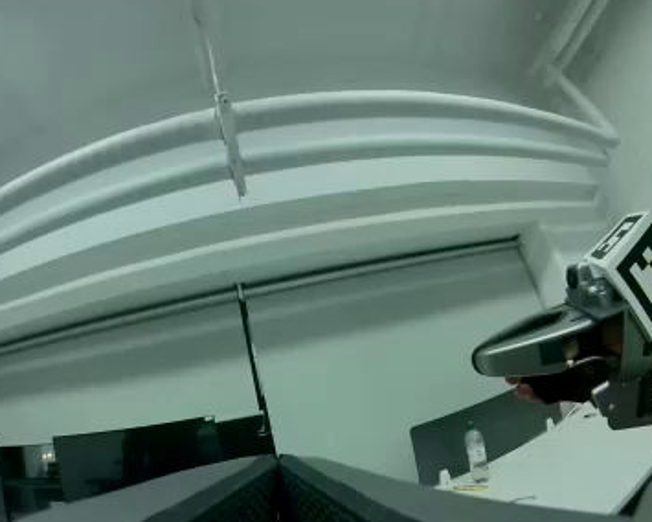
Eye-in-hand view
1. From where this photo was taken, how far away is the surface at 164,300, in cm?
~122.0 cm
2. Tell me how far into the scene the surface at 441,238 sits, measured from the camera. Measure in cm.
~149.8 cm
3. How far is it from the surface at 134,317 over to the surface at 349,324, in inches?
~43.2 in
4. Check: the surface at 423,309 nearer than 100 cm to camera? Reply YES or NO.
NO
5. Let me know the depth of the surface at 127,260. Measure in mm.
~1158 mm
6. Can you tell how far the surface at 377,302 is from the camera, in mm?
~1417 mm
